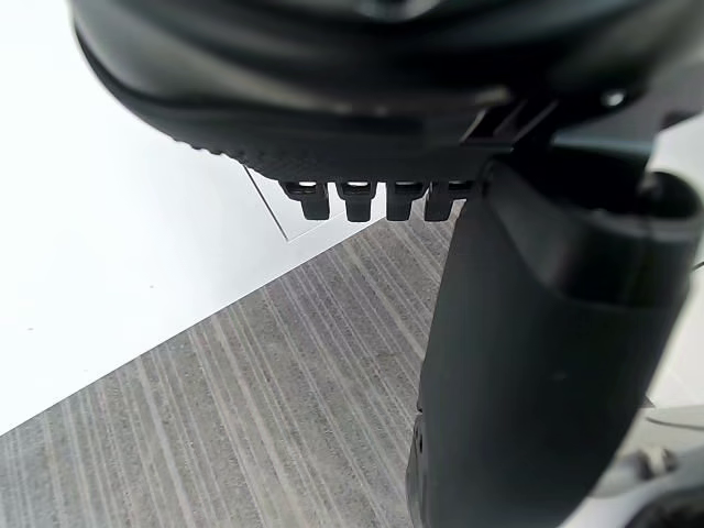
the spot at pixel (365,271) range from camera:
68.8 centimetres
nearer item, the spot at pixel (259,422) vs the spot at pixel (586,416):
The spot at pixel (586,416)
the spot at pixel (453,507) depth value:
7.0 centimetres
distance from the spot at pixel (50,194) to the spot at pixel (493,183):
53.5 centimetres
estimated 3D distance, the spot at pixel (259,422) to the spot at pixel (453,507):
58.6 centimetres
